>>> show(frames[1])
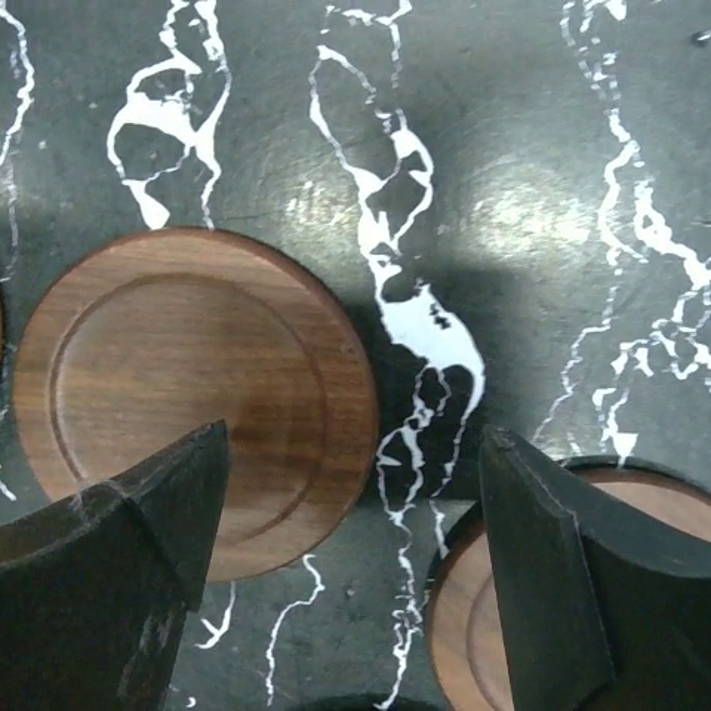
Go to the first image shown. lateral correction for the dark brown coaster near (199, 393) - left
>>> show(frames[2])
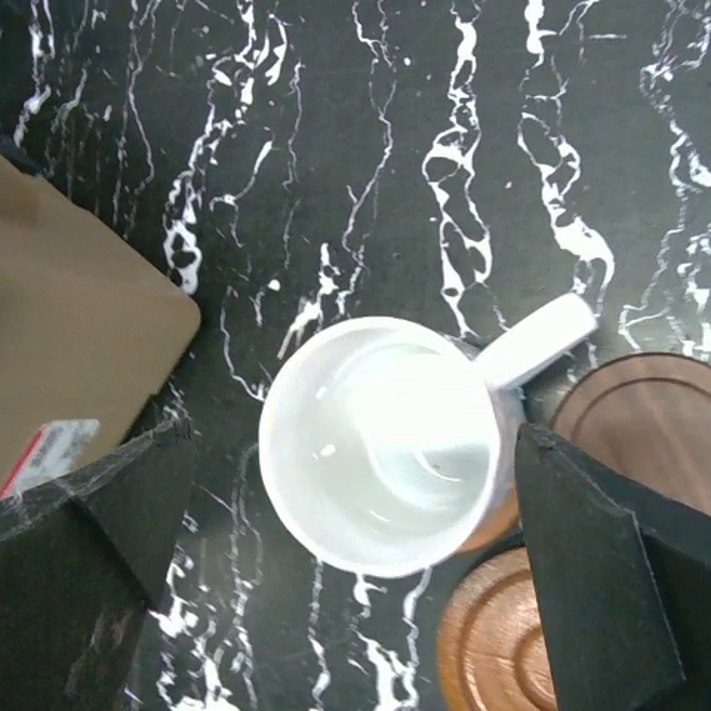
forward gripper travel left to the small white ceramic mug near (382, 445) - 40 mm
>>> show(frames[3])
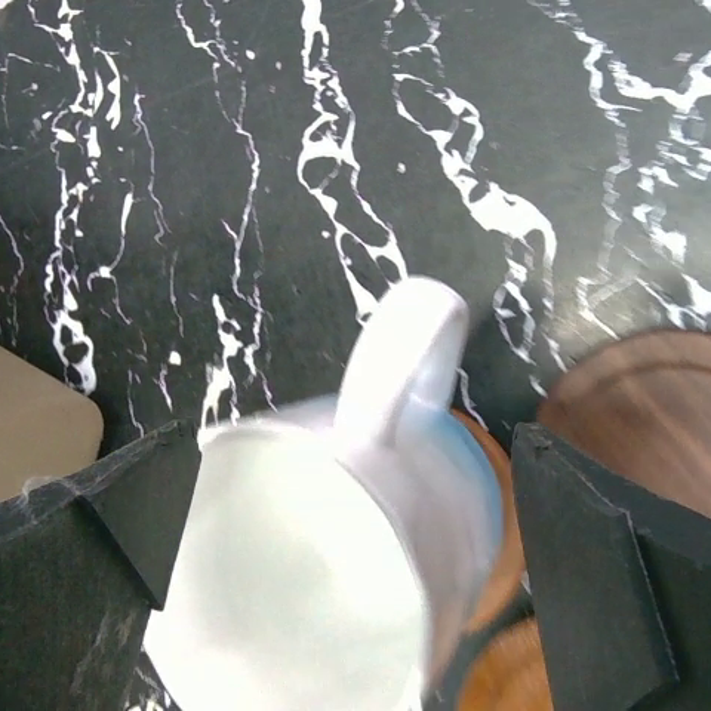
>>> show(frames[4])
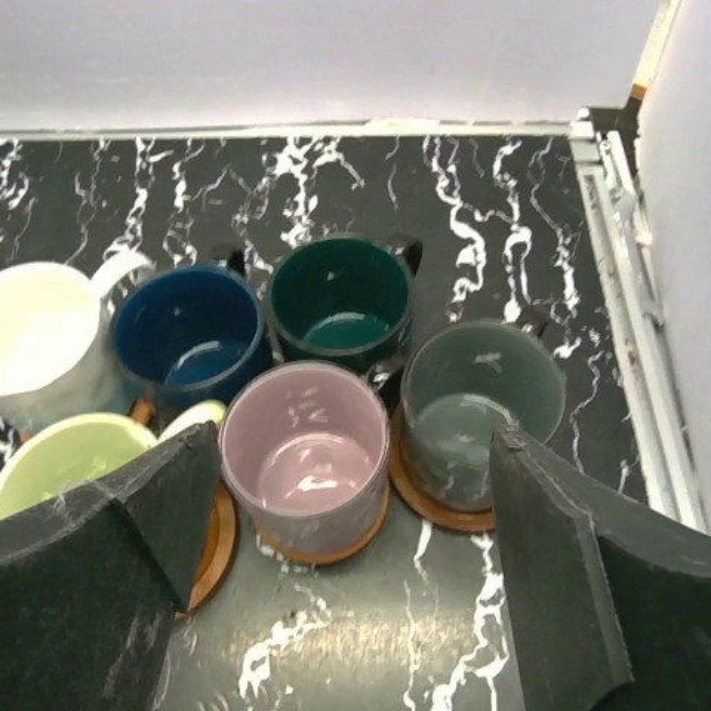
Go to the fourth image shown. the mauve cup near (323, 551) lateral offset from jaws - left 26 mm
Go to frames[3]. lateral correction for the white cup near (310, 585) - left 10 mm
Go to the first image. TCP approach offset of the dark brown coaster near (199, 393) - 12 mm
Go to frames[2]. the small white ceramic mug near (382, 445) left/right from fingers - right 8 mm
